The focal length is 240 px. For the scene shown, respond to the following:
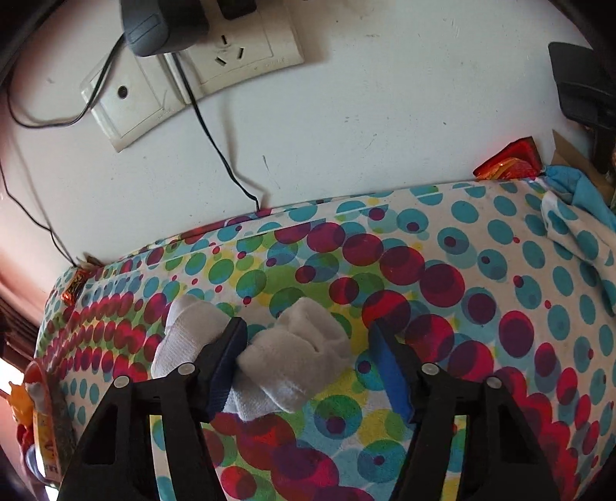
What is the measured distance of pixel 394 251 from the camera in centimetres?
14.8

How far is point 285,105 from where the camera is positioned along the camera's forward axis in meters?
0.14

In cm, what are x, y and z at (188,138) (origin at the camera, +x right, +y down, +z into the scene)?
(-9.1, -9.5, 14.7)

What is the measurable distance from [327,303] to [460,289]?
0.268 feet

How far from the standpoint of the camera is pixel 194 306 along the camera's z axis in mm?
111

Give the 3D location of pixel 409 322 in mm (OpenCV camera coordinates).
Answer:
(56, 33, 118)

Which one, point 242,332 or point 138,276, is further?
point 138,276

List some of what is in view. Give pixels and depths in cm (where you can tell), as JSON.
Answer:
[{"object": "wall socket", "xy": [246, 50]}, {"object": "plugged-in charger", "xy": [166, 27]}, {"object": "dotted cloth", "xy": [481, 289], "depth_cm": 11.4}, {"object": "polka-dot cloth", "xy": [481, 308], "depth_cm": 10.8}]

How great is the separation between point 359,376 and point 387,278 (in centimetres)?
6.0

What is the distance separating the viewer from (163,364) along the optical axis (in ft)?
0.31

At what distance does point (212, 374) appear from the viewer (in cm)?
7.2

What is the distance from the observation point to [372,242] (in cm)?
15.7

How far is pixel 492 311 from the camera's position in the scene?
104mm

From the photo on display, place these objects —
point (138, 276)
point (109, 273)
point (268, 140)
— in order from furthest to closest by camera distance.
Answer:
point (109, 273), point (138, 276), point (268, 140)

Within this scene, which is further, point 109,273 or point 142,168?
point 109,273

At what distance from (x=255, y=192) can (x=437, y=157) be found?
0.16m

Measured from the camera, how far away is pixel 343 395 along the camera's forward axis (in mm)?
106

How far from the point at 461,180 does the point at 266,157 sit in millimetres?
171
